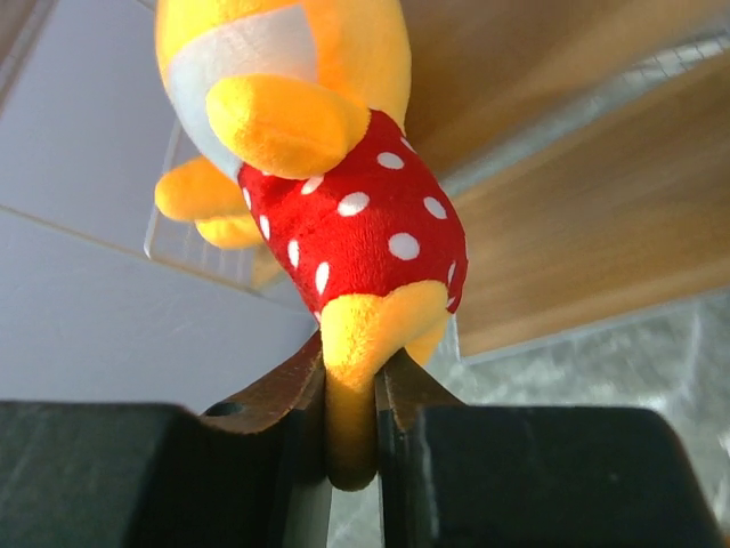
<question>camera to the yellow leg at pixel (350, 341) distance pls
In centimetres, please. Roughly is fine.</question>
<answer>10 centimetres</answer>
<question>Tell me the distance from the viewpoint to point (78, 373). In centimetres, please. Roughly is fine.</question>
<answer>52 centimetres</answer>
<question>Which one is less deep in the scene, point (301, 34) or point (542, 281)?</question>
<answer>point (301, 34)</answer>
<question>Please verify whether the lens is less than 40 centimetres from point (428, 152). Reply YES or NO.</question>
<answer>YES</answer>
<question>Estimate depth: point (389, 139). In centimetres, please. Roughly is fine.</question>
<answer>13 centimetres</answer>
